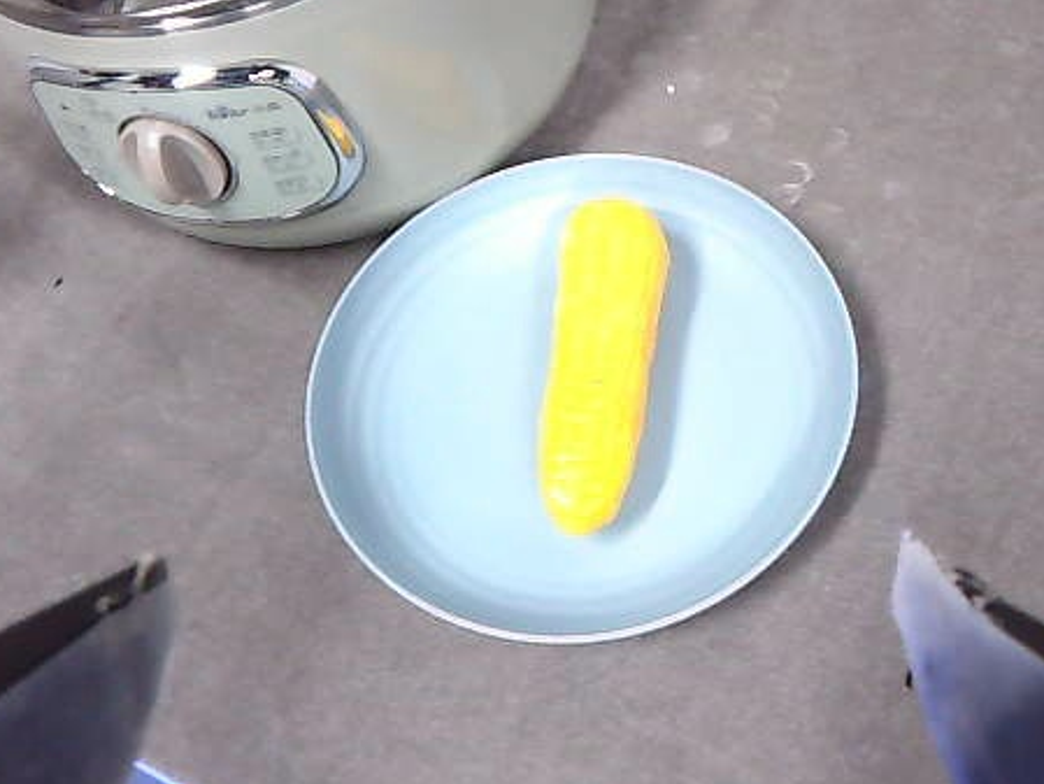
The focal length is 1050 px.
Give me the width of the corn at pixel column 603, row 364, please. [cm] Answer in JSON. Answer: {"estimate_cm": 3.6}
